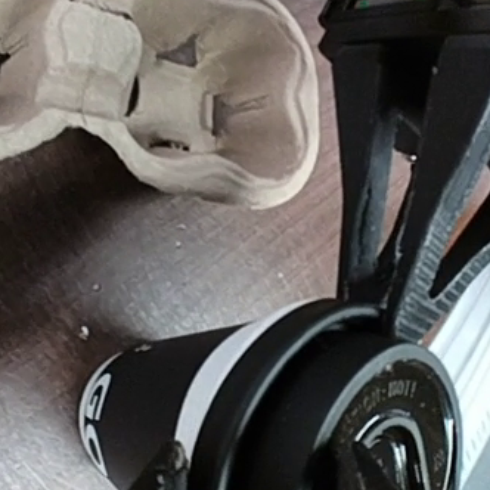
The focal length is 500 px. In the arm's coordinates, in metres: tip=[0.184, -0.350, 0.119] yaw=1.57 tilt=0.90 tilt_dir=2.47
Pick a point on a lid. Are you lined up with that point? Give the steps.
Lid: pixel (341, 431)
Spot straight below the gripper: (263, 465)
Gap right in the picture ≈ 0.009 m
Gap up in the picture ≈ 0.008 m
Picture right, in the arm's axes = (cos(yaw), sin(yaw)) = (cos(1.57), sin(1.57)) = (0.001, 1.000)
Picture up, in the arm's axes = (-sin(yaw), cos(yaw)) = (-1.000, 0.001)
Move = gap right * picture right + gap up * picture up = 0.009 * (0.001, 1.000) + 0.008 * (-1.000, 0.001) = (-0.008, 0.009) m
Target = tip + move = (0.184, -0.350) + (-0.008, 0.009) = (0.176, -0.341) m
Length of the move = sqrt((-0.008)^2 + 0.009^2) = 0.012 m
Lined up (within 0.02 m)? 0.012 < 0.02, so yes
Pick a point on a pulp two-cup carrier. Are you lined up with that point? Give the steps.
Pulp two-cup carrier: pixel (55, 61)
Spot straight below the gripper: (263, 465)
Gap right in the picture ≈ -0.034 m
Gap up in the picture ≈ 0.113 m
Picture right, in the arm's axes = (cos(yaw), sin(yaw)) = (cos(1.57), sin(1.57)) = (0.001, 1.000)
Picture up, in the arm's axes = (-sin(yaw), cos(yaw)) = (-1.000, 0.001)
Move = gap right * picture right + gap up * picture up = -0.034 * (0.001, 1.000) + 0.113 * (-1.000, 0.001) = (-0.113, -0.034) m
Target = tip + move = (0.184, -0.350) + (-0.113, -0.034) = (0.071, -0.384) m
Length of the move = sqrt((-0.113)^2 + (-0.034)^2) = 0.118 m
Lined up (within 0.02 m)? 0.118 >= 0.02, so no
